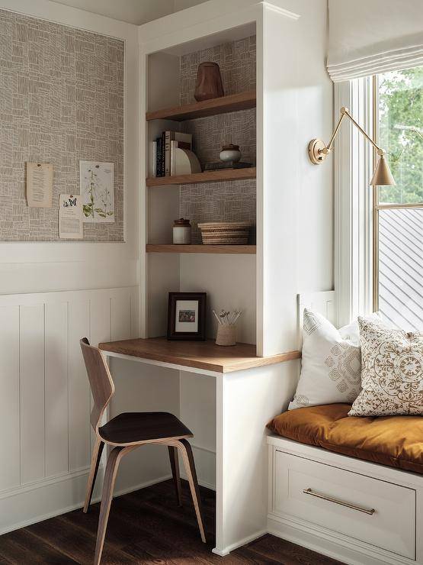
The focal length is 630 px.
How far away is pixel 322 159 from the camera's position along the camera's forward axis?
10.0ft

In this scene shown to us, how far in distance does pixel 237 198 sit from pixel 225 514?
1524 mm

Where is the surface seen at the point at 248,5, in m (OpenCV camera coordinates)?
(0.16, -1.22, 2.80)

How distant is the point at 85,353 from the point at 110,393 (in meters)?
0.25

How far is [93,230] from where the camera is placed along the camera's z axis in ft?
10.4

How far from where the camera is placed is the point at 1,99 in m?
2.81

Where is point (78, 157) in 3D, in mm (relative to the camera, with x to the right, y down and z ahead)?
(-646, -607, 3094)

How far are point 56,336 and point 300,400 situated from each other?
1181mm

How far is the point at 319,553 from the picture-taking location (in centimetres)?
259

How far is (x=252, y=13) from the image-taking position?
277 centimetres

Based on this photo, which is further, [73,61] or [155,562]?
[73,61]

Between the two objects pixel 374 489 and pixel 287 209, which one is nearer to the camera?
pixel 374 489

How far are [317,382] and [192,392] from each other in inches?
34.6

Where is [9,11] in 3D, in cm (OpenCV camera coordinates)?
(-90, -120, 283)

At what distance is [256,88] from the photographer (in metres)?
2.79

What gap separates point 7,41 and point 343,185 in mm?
1701

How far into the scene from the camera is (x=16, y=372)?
2.87m

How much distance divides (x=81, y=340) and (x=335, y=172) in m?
1.48

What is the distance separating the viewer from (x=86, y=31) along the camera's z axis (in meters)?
3.10

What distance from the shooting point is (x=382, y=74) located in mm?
3055

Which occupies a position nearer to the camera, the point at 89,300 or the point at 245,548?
the point at 245,548
